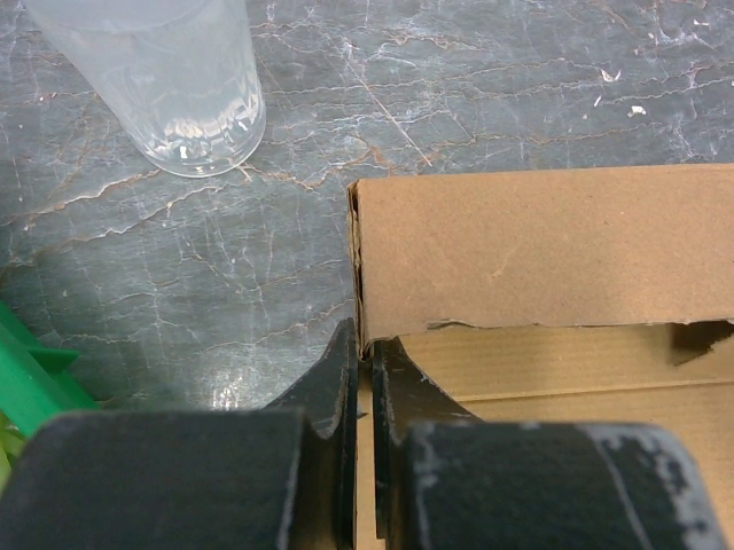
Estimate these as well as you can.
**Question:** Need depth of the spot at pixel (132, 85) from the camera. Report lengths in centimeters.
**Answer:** Roughly 15.0 centimeters.

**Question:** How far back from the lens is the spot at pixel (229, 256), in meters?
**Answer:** The camera is 0.207 meters from the spot at pixel (229, 256).

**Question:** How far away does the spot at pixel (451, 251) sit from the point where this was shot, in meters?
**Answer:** 0.113 meters from the camera.

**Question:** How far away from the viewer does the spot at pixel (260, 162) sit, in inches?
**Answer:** Approximately 8.6 inches.

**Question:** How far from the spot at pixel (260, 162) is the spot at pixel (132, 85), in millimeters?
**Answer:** Close to 75 millimeters.

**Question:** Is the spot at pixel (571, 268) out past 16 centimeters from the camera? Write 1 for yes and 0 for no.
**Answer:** 0

